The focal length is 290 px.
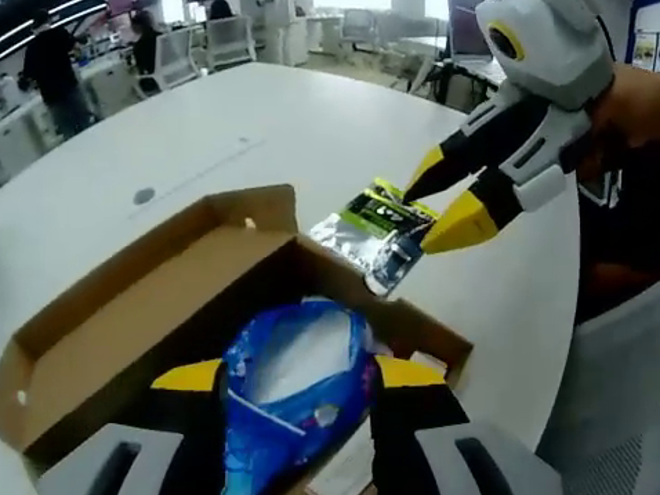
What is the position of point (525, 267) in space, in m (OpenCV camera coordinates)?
(0.257, 0.029, 0.320)

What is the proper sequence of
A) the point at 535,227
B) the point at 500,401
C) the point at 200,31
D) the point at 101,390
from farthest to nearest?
the point at 200,31 → the point at 535,227 → the point at 500,401 → the point at 101,390

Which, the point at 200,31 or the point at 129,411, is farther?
the point at 200,31

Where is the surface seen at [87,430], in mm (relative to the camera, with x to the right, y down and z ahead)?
(-166, 136, 121)

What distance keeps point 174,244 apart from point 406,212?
0.952 ft

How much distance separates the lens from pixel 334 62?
3786mm

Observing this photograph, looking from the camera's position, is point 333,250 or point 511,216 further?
point 333,250

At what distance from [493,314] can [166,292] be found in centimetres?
32.4

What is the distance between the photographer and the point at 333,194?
400mm

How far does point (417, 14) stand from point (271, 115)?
4.509 meters

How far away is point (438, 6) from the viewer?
3.032 metres

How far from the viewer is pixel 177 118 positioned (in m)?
0.598

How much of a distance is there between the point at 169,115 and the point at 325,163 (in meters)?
0.484

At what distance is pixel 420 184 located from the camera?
210 millimetres

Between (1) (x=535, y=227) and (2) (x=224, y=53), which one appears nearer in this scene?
(1) (x=535, y=227)

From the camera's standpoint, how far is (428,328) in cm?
18.0

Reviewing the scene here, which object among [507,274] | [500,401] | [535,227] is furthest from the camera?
[535,227]

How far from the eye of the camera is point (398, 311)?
193 millimetres

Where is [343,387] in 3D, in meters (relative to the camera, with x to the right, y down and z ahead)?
(0.010, 0.092, 0.177)

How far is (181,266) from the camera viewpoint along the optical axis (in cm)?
25.9

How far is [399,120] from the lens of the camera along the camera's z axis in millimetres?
580

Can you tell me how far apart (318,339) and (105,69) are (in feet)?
10.052

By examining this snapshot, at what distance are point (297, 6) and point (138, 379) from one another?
4903 millimetres
